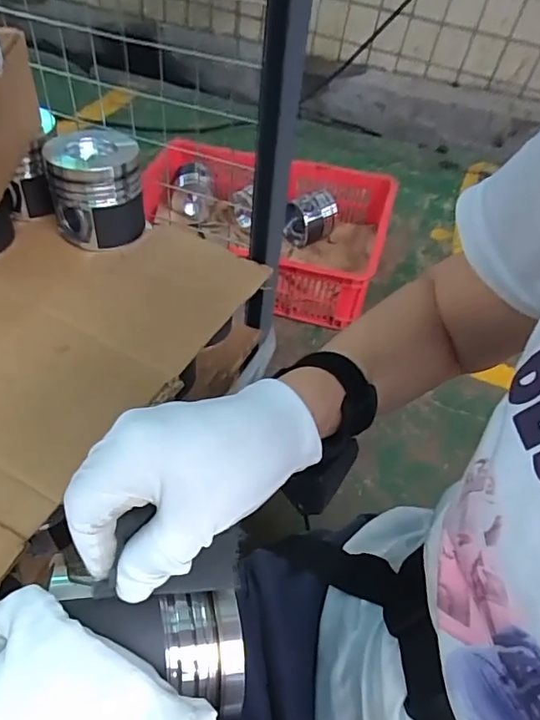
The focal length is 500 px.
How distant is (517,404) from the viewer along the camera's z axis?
23.1 centimetres

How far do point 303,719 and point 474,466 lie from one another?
0.202m

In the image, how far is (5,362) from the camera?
1.634 feet

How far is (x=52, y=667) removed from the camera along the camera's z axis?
0.176 m

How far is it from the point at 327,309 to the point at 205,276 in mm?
583

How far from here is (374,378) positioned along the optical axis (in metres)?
0.344

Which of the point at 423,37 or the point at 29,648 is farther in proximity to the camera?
the point at 423,37

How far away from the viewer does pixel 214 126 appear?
1.819m

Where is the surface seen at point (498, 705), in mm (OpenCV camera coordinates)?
(105, 161, 217)

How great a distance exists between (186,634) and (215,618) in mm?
19

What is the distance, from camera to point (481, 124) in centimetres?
193.7

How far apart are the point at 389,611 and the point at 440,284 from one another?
0.772 ft

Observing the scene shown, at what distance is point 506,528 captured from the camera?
0.685 ft

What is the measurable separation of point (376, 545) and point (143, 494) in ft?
0.787

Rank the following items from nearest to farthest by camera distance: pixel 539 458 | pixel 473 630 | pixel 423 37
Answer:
pixel 539 458, pixel 473 630, pixel 423 37

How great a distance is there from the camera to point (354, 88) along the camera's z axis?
1.982 m

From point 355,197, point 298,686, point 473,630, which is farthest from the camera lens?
point 355,197

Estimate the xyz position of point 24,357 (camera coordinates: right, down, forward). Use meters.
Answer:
(-0.258, 0.003, 0.507)

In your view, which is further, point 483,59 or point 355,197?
point 483,59

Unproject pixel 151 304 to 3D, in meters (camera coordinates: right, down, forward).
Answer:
(-0.141, -0.056, 0.592)

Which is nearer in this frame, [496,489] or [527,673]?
[527,673]

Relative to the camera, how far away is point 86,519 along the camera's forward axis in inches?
8.54

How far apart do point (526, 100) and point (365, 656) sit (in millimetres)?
2032
